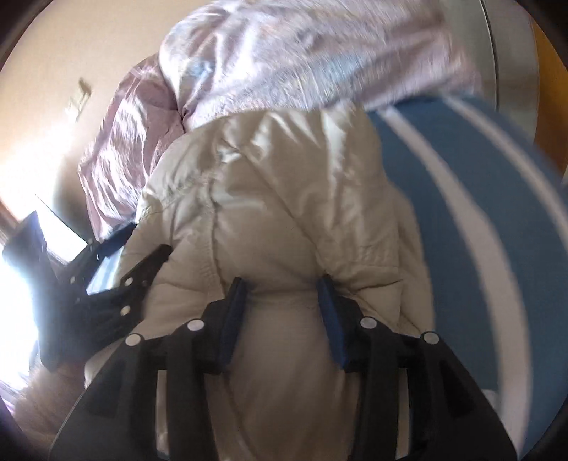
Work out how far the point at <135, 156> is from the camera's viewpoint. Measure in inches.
16.4
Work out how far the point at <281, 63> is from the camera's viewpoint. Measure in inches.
10.0
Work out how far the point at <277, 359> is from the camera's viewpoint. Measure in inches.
3.7
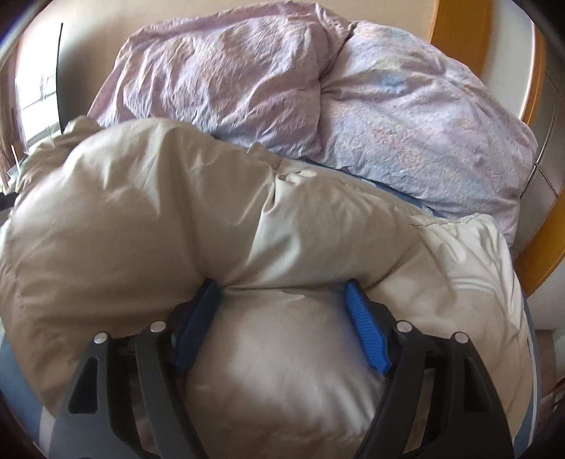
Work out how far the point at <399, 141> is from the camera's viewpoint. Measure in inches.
12.0
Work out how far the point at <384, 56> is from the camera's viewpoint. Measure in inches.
10.0
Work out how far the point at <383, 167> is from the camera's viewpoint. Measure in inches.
13.1
